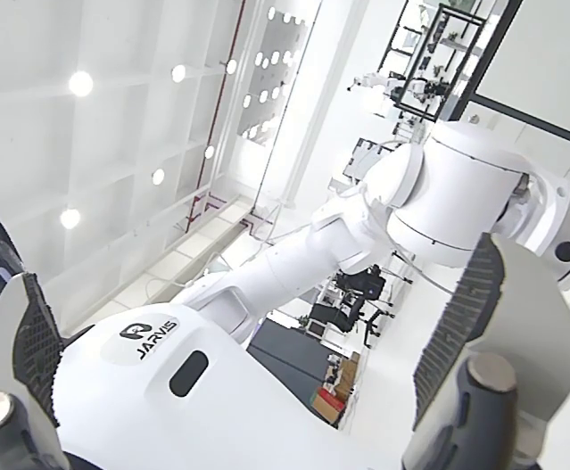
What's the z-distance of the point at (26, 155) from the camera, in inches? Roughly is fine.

Around 176 in

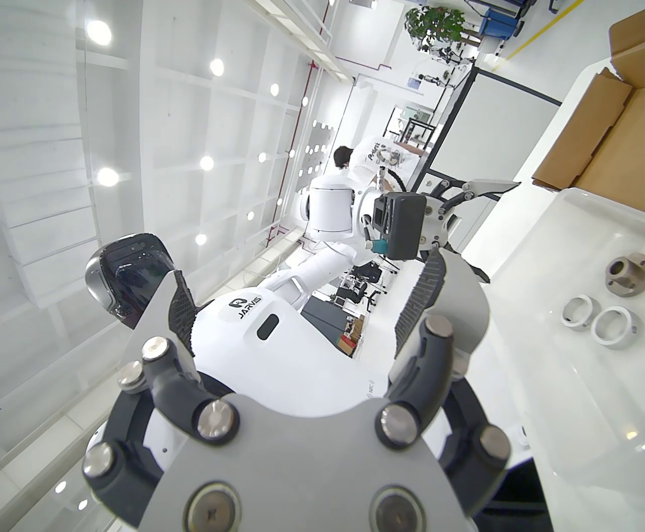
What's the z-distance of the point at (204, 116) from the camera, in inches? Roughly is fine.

Around 169 in

